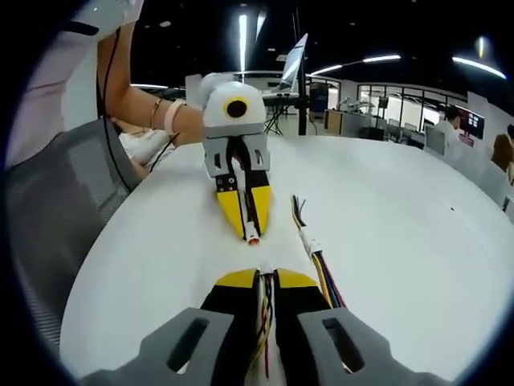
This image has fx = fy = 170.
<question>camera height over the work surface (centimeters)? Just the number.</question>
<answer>11.9</answer>
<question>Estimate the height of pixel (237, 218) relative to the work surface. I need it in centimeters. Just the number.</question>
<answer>1.9</answer>
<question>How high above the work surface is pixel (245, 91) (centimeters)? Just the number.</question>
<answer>13.4</answer>
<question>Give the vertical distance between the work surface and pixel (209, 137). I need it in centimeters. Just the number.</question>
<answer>8.1</answer>
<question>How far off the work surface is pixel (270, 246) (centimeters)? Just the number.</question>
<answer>0.0</answer>
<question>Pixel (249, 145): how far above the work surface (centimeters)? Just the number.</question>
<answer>6.8</answer>
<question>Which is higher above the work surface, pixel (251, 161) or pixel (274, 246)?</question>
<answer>pixel (251, 161)</answer>
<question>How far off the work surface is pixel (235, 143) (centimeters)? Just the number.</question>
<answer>6.7</answer>
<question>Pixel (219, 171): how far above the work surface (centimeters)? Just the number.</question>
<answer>4.8</answer>
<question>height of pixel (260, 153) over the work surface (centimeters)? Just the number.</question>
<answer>5.9</answer>
